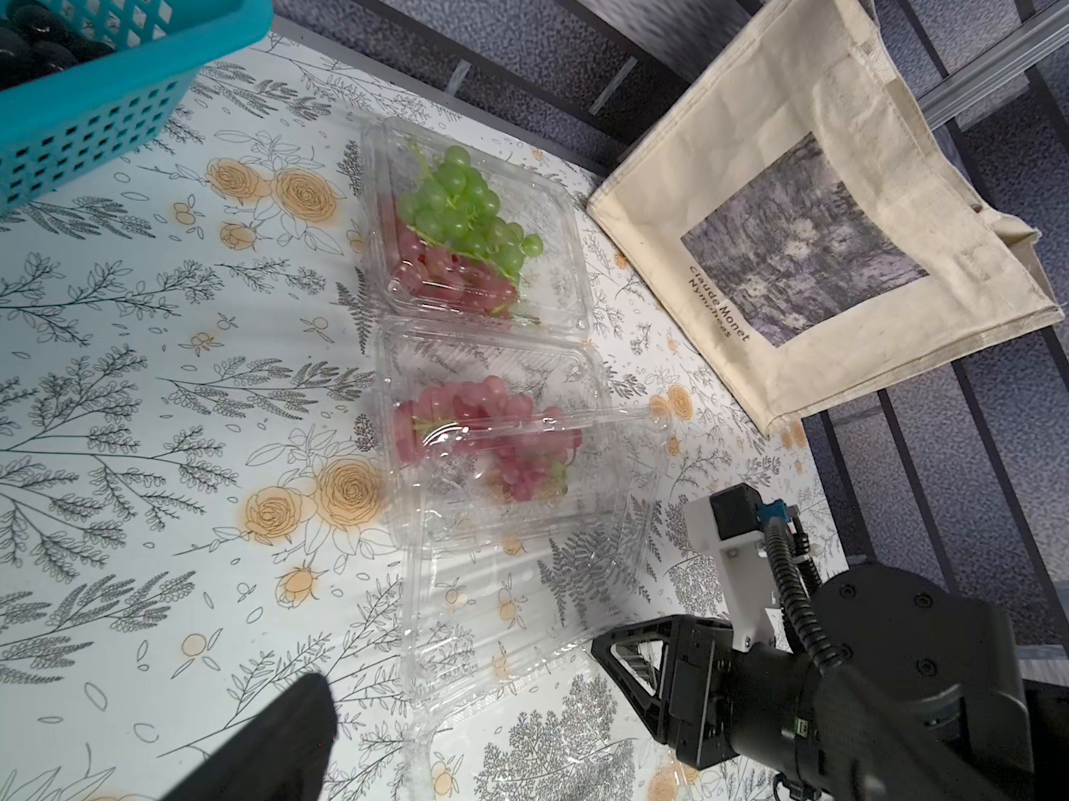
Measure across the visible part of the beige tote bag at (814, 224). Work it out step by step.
True size: about 34.6 cm
Opposite edges: (703, 75), (924, 370)
Size in the image = sqrt((924 - 703)^2 + (370 - 75)^2) = 369 px
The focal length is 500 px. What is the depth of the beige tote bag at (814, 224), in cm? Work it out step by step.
Distance from the camera = focal length * true size / size in the image = 500 * 34.6 / 369 = 46.9 cm
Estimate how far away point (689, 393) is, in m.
0.565
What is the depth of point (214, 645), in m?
0.240
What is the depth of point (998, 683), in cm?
17.2
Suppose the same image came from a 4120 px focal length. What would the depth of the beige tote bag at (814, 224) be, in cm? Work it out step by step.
Distance from the camera = focal length * true size / size in the image = 4120 * 34.6 / 369 = 386.3 cm
